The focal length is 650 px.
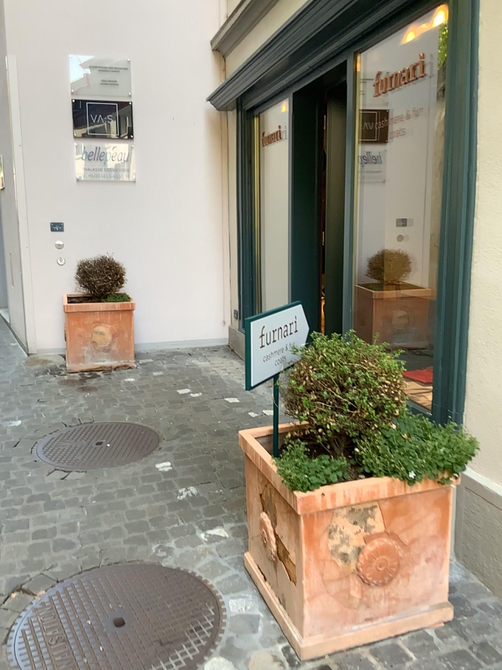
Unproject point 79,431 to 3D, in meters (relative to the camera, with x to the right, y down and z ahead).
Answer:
(-1.03, 0.58, 3.90)

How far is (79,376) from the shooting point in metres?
4.95

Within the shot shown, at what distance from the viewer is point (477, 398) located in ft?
7.74

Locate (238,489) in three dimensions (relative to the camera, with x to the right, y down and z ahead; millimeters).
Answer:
(-59, 742, 3115)

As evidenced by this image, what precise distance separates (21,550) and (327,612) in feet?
4.35

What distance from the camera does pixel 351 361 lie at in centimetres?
208

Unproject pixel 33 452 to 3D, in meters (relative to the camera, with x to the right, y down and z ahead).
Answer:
(-1.20, 0.65, 3.59)

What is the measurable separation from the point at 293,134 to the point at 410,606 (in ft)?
10.7

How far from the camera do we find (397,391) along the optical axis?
83.3 inches

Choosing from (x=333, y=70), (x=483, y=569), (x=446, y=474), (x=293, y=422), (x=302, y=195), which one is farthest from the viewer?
(x=302, y=195)

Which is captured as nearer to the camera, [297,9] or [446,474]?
[446,474]

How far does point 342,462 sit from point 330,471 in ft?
0.24

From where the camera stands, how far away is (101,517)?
290 centimetres

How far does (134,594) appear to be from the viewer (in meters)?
2.37

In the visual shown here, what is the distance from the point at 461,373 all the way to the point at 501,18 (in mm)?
1203

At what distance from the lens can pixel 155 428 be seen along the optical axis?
3946 millimetres

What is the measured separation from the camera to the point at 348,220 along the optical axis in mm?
3568

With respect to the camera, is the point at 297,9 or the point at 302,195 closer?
the point at 297,9

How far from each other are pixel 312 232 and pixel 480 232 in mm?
2226

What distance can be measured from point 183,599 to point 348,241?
6.90ft

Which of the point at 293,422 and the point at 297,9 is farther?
the point at 297,9

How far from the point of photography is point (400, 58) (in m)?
2.94

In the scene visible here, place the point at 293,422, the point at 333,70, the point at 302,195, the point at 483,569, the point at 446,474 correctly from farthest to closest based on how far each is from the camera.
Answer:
the point at 302,195 → the point at 333,70 → the point at 483,569 → the point at 293,422 → the point at 446,474
